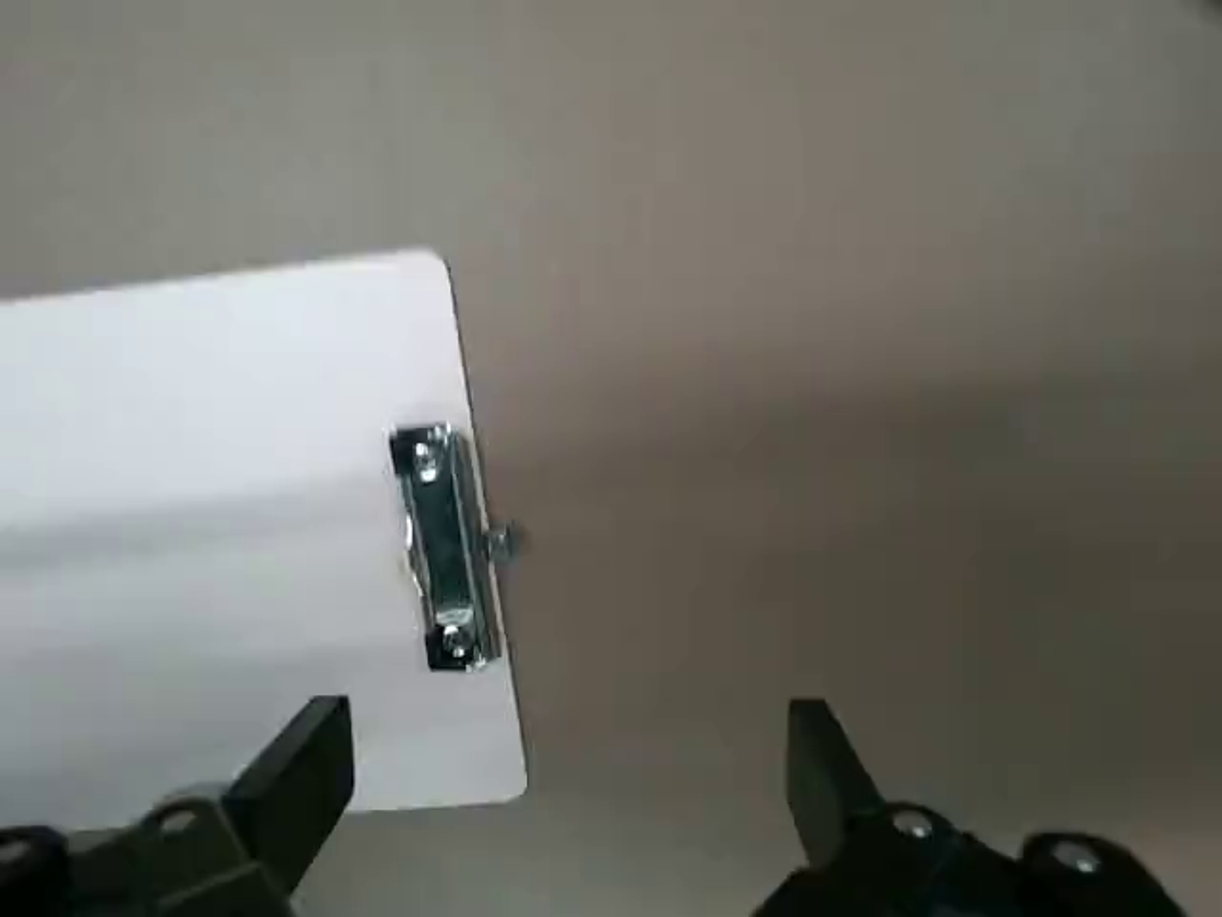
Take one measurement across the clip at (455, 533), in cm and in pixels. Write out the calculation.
True size: about 9.6 cm
Edge pixels: (439, 424), (477, 668)
Size in the image = sqrt((477 - 439)^2 + (668 - 424)^2) = 247 px
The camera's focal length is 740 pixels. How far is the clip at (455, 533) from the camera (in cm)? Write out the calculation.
Depth = focal length * true size / size in the image = 740 * 9.6 / 247 = 28.8 cm
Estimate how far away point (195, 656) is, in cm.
29.9
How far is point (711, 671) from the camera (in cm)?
29.4
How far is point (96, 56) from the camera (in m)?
0.25
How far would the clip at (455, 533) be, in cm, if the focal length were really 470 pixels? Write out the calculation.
Depth = focal length * true size / size in the image = 470 * 9.6 / 247 = 18.3 cm
